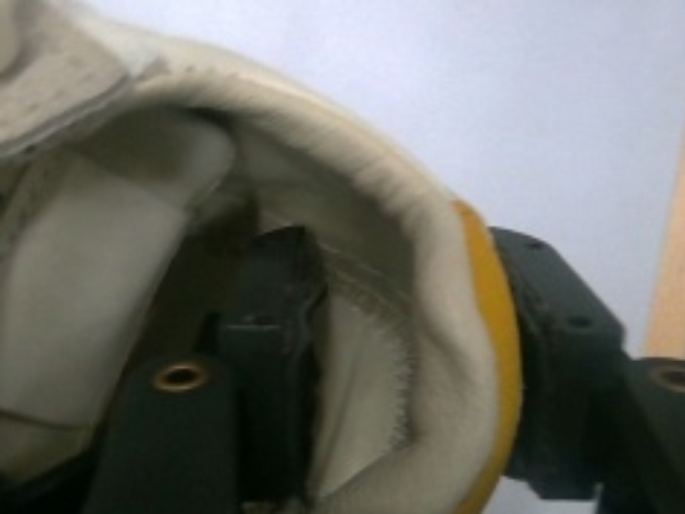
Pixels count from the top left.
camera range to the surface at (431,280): 60 mm
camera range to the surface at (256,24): 137 mm
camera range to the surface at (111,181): 79 mm
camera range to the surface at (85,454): 66 mm
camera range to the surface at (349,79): 137 mm
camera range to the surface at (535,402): 75 mm
